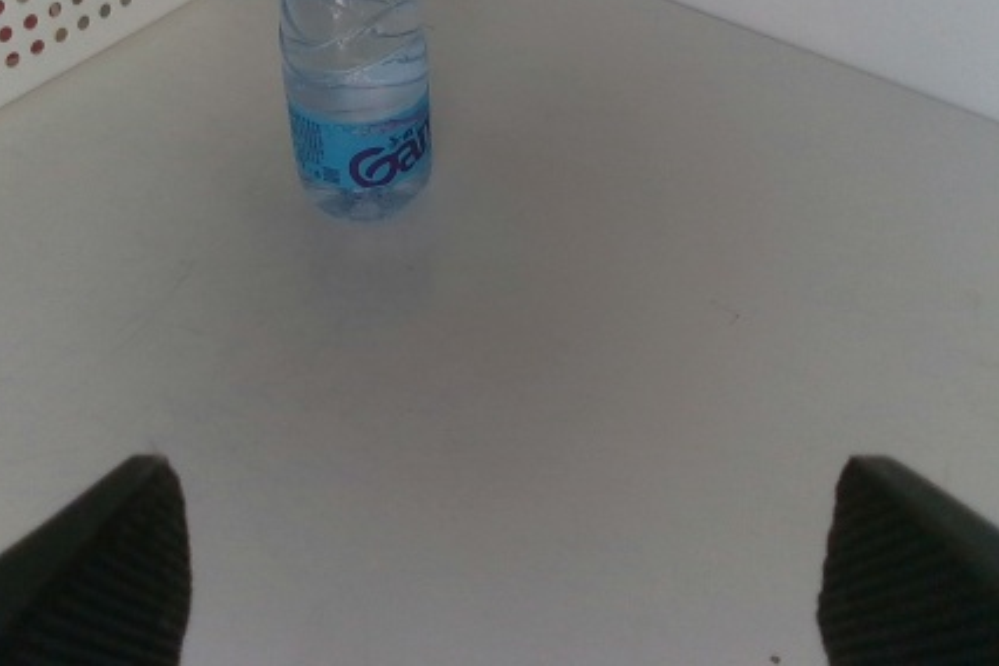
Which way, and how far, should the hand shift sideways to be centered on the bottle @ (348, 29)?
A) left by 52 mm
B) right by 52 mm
A)
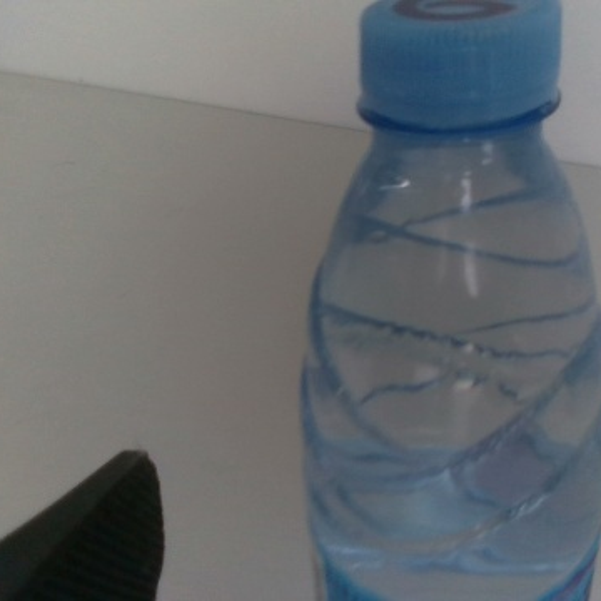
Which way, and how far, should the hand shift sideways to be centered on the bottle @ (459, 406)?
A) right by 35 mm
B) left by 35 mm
A)
